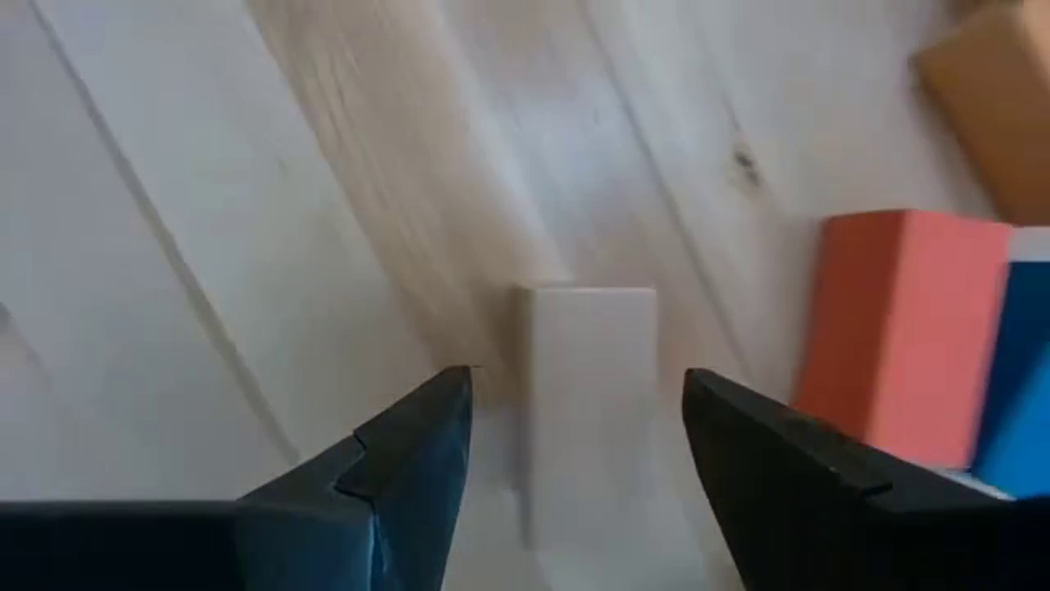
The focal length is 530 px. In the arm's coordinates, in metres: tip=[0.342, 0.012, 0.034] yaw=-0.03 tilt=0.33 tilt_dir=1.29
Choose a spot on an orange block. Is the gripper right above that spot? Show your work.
Orange block: pixel (913, 268)
Going straight down, the gripper lands at: (557, 358)
Gap right in the picture ≈ 0.081 m
Gap up in the picture ≈ 0.024 m
Picture right, in the arm's axes = (cos(yaw), sin(yaw)) = (cos(-0.03), sin(-0.03)) = (1.000, -0.030)
Picture up, in the arm's axes = (-sin(yaw), cos(yaw)) = (0.030, 1.000)
Move = gap right × picture right + gap up × picture up = 0.081 × (1.000, -0.030) + 0.024 × (0.030, 1.000) = (0.082, 0.022) m
Target = tip + move = (0.342, 0.012) + (0.082, 0.022) = (0.424, 0.034) m
Distance to move = √(0.082² + 0.022²) = 0.085 m
Lined up (within 0.02 m)? 0.085 ≥ 0.02, so no
